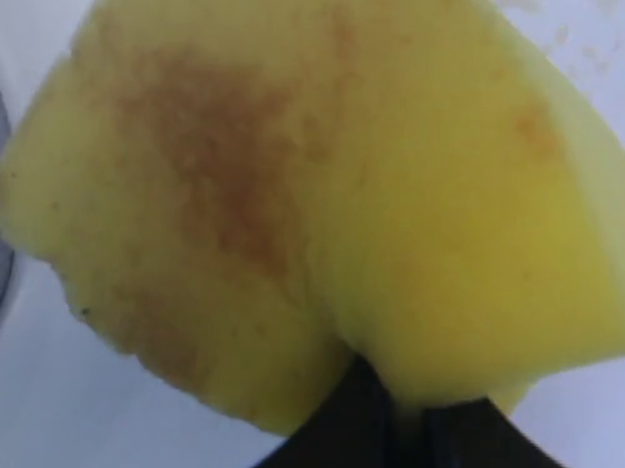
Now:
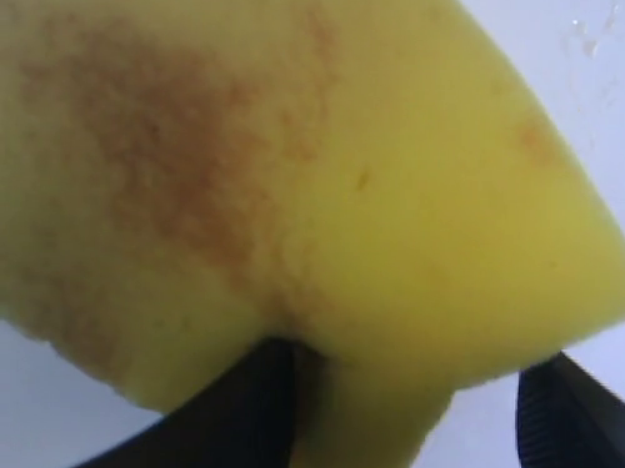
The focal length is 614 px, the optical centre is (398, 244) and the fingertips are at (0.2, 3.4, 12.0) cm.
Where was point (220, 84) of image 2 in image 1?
[261, 95]
